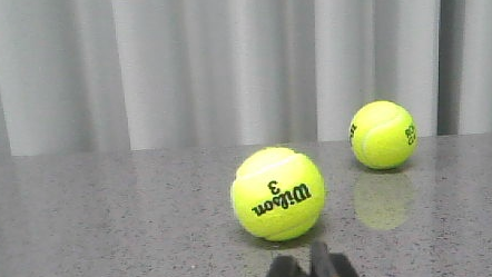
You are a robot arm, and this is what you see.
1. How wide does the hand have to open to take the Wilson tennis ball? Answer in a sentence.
The real width of the Wilson tennis ball is roughly 6.7 cm.
